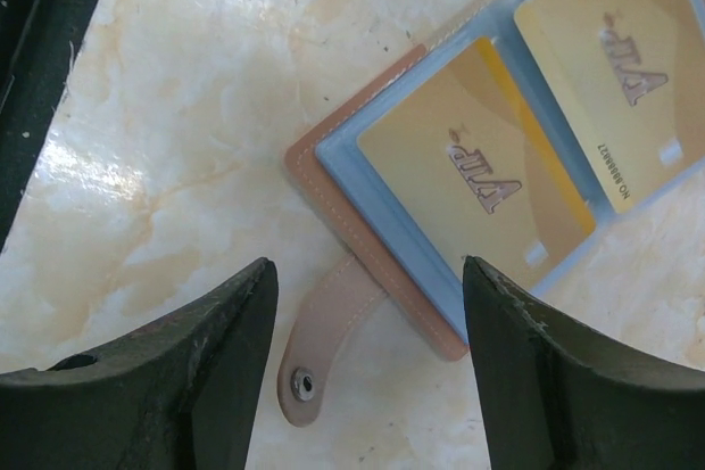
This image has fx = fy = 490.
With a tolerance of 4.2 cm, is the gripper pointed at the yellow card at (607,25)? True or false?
False.
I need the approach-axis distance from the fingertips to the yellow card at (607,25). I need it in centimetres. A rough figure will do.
Around 6 cm.
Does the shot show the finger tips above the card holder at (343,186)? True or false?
False.
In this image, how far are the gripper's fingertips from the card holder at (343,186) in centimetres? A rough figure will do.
Around 3 cm.
